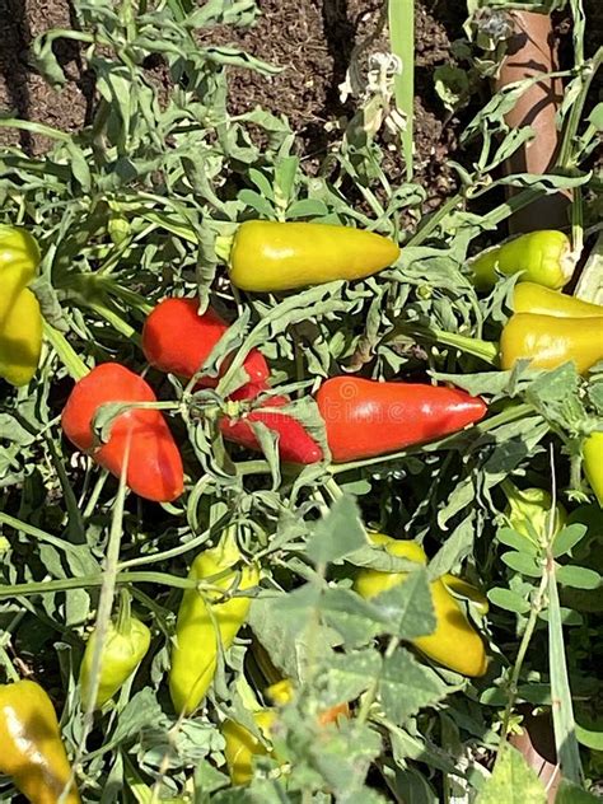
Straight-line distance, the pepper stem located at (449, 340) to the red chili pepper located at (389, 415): 46 millimeters.
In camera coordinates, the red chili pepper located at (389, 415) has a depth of 764 millimeters.
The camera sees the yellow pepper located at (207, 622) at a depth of 753 millimeters.
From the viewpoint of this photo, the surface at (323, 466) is 759 millimeters away.
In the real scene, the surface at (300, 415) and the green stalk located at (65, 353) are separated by 113 millimeters, point to point.
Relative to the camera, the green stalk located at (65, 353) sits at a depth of 754 millimeters.
